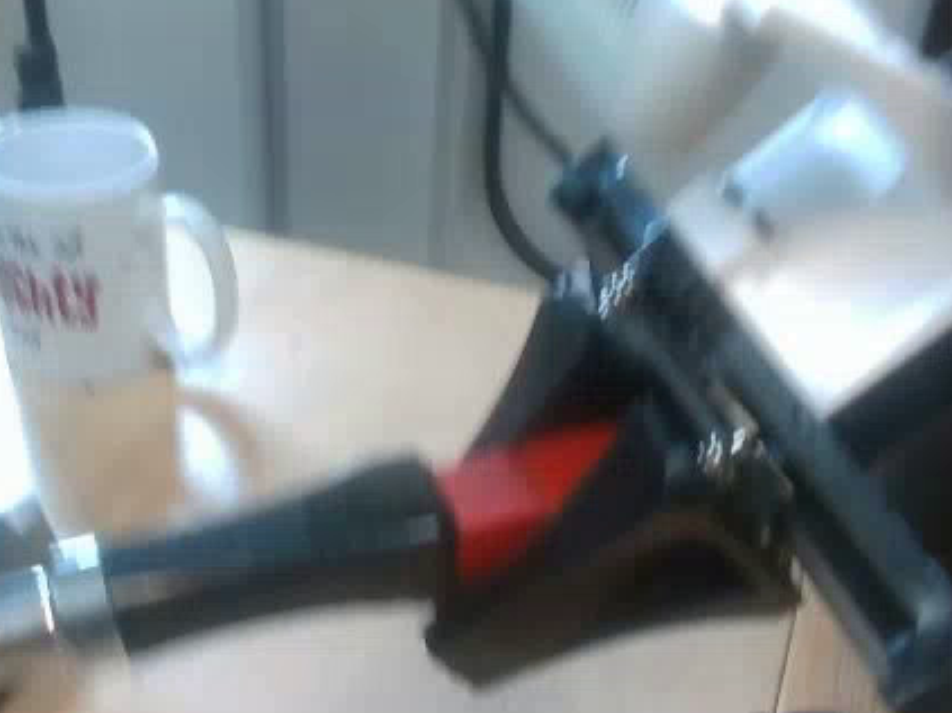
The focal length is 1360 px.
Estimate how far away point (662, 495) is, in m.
0.252
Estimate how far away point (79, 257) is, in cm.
58.7
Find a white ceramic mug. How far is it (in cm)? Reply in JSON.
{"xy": [73, 205], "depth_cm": 57.3}
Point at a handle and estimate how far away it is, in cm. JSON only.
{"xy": [367, 538], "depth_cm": 27.5}
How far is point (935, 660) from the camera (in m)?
0.217
